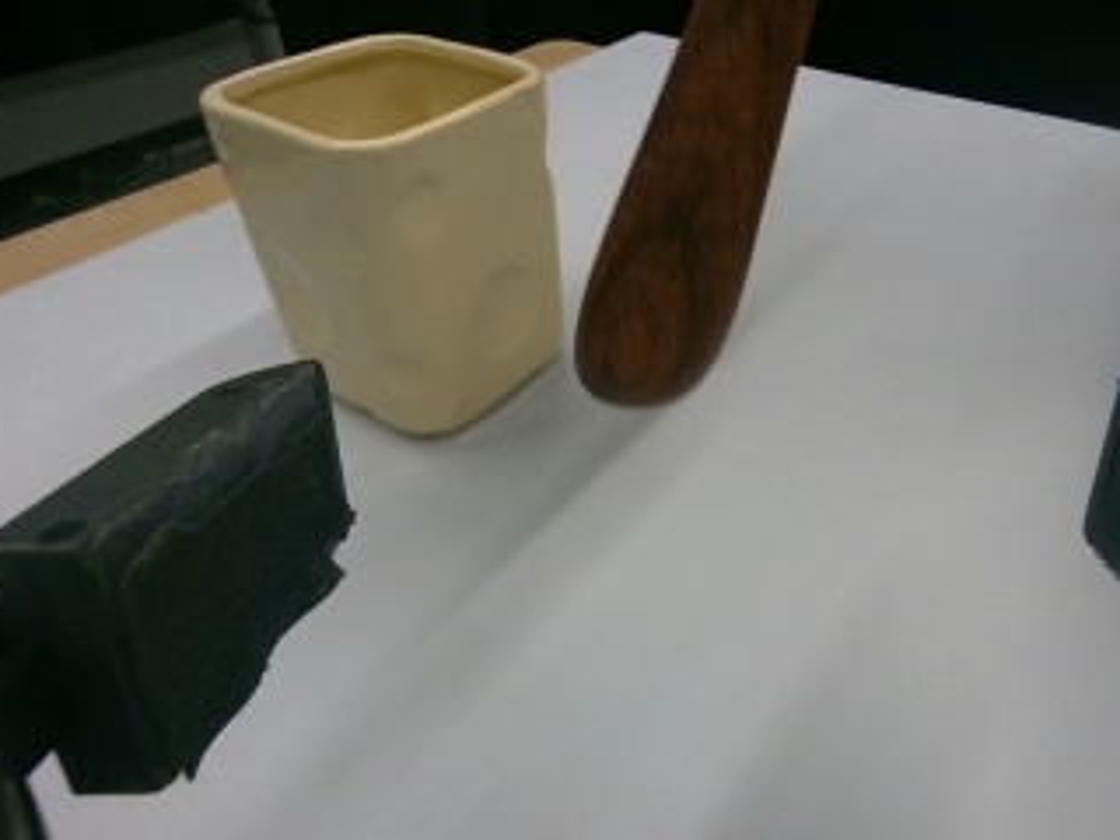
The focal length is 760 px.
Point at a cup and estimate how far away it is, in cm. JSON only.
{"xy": [376, 183], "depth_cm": 20.3}
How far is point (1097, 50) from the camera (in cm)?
56.0
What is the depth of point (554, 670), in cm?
20.6
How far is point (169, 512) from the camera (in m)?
0.061
